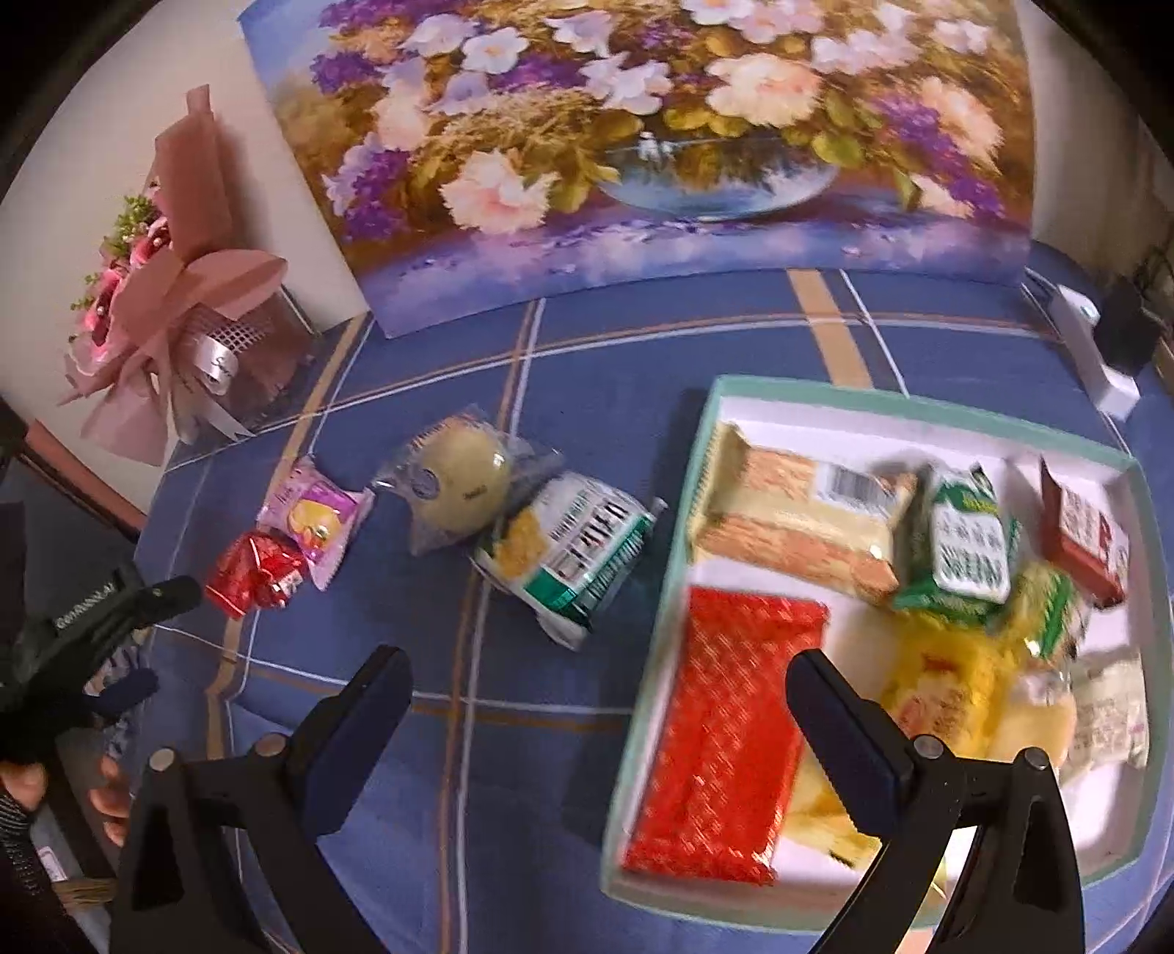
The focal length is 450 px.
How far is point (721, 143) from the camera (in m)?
0.21
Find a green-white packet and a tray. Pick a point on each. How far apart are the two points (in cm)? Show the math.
Green-white packet: at (569, 551), depth ≈ 19.1 cm
Tray: at (853, 428), depth ≈ 20.0 cm
Offset in the image plane ≈ 15.5 cm
Depth offset = 20.0 - 19.1 = 0.9 cm
Total distance = √(offset in the image plane² + depth offset²) = √(15.5² + 0.9²) = 15.5 cm
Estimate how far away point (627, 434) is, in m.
0.24
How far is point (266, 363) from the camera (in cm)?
34.6
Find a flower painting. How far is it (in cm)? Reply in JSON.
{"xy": [486, 153], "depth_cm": 23.3}
